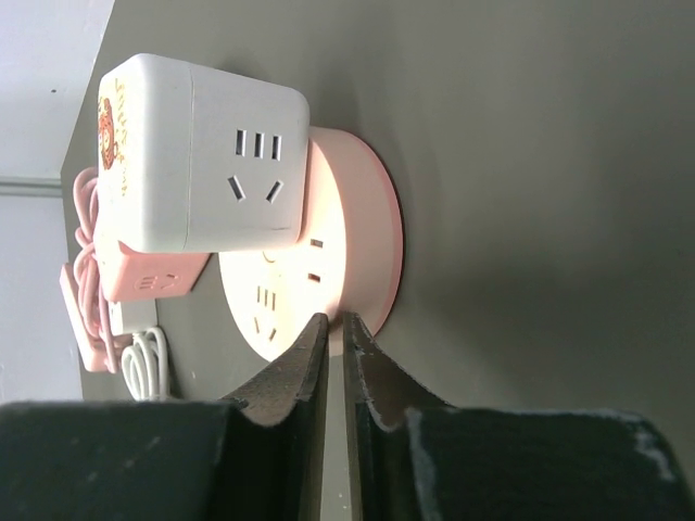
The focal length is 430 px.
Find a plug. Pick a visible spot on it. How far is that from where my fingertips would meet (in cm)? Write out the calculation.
Where the fingertips would meet: at (336, 322), depth ~ 14.9 cm
Plug: at (203, 143), depth ~ 12.9 cm
Forward = object depth - fingertip depth = 12.9 - 14.9 = -2.0 cm
Right of the fingertips ~ -4.0 cm
Down from the fingertips ~ -5.7 cm
Distance = sqrt(forward**2 + right**2 + down**2) = sqrt((-2.0)**2 + (-4.0)**2 + (-5.7)**2) = 7.2 cm
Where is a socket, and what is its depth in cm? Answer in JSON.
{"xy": [343, 265], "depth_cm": 14.6}
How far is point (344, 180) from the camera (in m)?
0.151
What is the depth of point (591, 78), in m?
0.109
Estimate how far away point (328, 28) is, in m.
0.188
